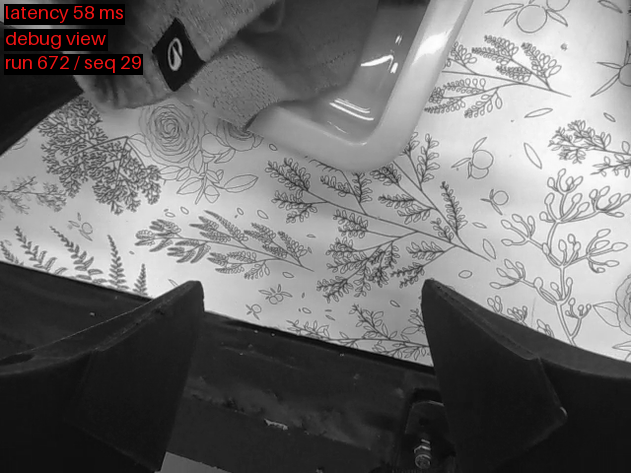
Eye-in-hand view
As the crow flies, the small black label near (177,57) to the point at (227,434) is 23.9 centimeters.
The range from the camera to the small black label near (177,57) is 12.9 centimeters.
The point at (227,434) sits 26.6 centimeters from the camera.
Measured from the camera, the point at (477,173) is 18.3 centimeters away.
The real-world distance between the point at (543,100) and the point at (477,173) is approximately 4.1 centimeters.
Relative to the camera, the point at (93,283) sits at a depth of 25.4 centimeters.
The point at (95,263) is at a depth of 24.9 centimeters.
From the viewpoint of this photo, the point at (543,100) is 16.8 centimeters away.
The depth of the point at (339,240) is 20.8 centimeters.
